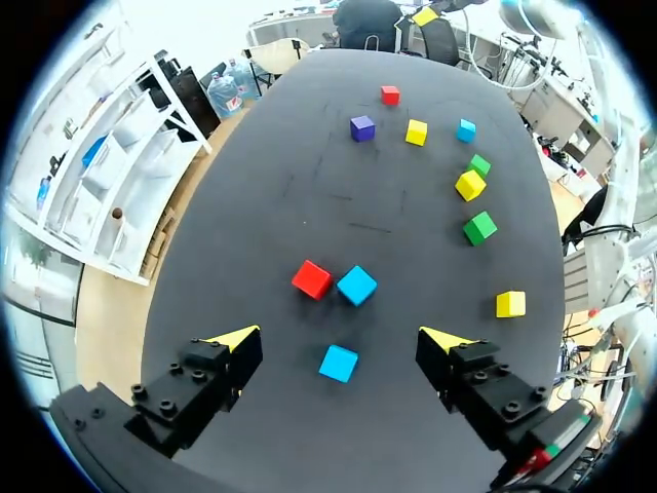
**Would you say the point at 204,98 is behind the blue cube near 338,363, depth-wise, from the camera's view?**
Yes.

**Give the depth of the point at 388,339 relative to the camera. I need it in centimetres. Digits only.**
22.3

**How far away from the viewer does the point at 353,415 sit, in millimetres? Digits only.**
195

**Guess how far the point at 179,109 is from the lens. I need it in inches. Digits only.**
36.6

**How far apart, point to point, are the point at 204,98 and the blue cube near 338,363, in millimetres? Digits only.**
2059

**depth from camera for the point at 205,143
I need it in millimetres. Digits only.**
1306

